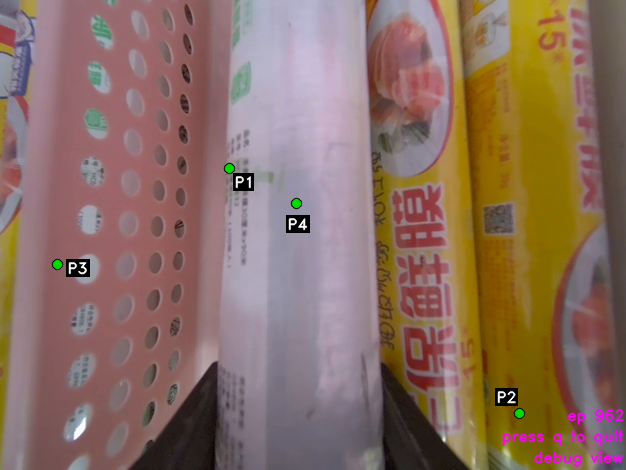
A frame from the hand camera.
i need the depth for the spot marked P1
77mm.
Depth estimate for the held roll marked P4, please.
69mm.
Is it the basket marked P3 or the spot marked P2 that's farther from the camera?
The spot marked P2.
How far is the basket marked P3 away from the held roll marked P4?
76mm.
